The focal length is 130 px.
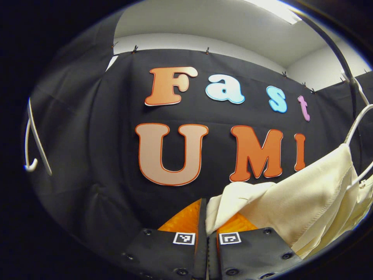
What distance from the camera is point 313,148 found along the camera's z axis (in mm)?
540

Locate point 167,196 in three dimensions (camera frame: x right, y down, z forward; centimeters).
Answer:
(-9.2, 28.2, 50.1)

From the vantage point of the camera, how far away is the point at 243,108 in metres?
0.583

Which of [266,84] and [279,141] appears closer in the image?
[279,141]

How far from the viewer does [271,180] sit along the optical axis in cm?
50.4

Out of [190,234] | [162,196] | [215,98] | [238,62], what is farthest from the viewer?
[238,62]

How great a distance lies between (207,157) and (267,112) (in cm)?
45.1

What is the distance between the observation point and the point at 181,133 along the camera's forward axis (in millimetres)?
528

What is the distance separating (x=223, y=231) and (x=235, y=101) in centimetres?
65.3

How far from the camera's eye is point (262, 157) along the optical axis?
1.701 feet

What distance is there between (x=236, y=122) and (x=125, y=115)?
0.544 meters

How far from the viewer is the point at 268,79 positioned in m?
0.668

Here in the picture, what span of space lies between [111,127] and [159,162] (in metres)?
0.325

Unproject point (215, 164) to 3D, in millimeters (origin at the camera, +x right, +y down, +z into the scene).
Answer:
(124, 117, 514)

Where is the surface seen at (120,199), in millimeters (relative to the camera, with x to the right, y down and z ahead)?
(-362, 344, 520)

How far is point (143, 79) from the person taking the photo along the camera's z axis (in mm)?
586

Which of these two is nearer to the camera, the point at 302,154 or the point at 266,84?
the point at 302,154

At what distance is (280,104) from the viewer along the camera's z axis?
60.2 centimetres

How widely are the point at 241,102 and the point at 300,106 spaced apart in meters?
0.577

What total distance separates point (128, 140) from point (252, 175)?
61.0 cm

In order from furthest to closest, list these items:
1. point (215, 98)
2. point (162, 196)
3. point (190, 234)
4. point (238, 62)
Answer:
point (238, 62)
point (215, 98)
point (162, 196)
point (190, 234)

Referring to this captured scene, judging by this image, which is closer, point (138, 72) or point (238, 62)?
point (138, 72)

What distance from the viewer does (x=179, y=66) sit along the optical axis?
2.079 feet
